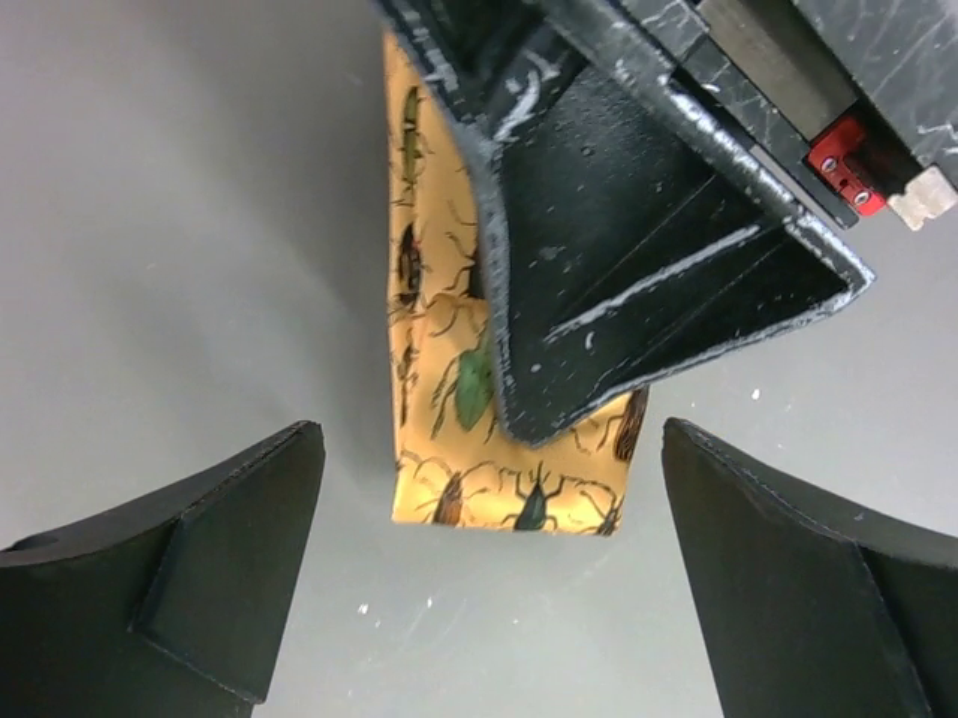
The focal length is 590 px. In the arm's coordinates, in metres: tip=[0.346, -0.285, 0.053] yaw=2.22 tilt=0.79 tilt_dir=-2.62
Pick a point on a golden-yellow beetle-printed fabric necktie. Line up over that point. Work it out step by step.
Golden-yellow beetle-printed fabric necktie: at (467, 474)
Spot straight below the gripper: (476, 410)
Error right in the image ≈ -0.004 m
Error up in the image ≈ -0.014 m
Image right, in the arm's axes = (cos(yaw), sin(yaw)) = (cos(2.22), sin(2.22)) = (-0.605, 0.797)
Image up, in the arm's axes = (-sin(yaw), cos(yaw)) = (-0.797, -0.605)
Move = error right × image right + error up × image up = -0.004 × (-0.605, 0.797) + (-0.014) × (-0.797, -0.605) = (0.014, 0.005) m
New position = tip + move = (0.346, -0.285) + (0.014, 0.005) = (0.360, -0.280) m
Length of the move = √(0.014² + 0.005²) = 0.015 m
Lined up before the move (within 0.02 m)? 0.015 < 0.02, so yes
